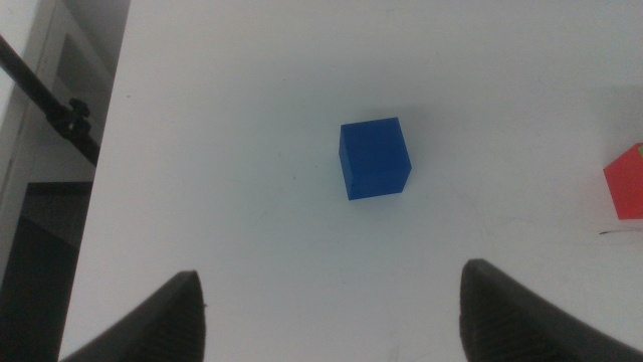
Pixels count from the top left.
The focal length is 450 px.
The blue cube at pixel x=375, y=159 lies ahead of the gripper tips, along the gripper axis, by 9.6in.
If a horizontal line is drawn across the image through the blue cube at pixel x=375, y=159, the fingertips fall below it.
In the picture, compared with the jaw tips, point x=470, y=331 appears lower.
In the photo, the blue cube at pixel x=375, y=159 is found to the right of the gripper.
